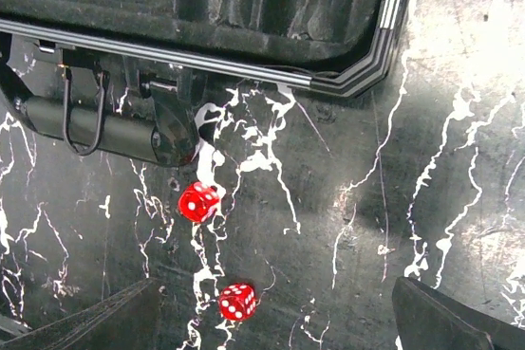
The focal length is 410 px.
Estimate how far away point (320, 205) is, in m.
0.233
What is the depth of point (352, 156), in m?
0.219
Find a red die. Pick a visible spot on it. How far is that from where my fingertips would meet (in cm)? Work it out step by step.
Where the fingertips would meet: pixel (260, 280), depth ≈ 14.9 cm
Red die: pixel (238, 303), depth ≈ 24.8 cm
Forward = object depth - fingertip depth = 24.8 - 14.9 = 9.9 cm
Right of the fingertips ≈ -1.9 cm
Down from the fingertips ≈ 2.5 cm
Total distance = √(forward² + right² + down²) = √(9.9² + (-1.9)² + 2.5²) = 10.4 cm
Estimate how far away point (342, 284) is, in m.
0.244
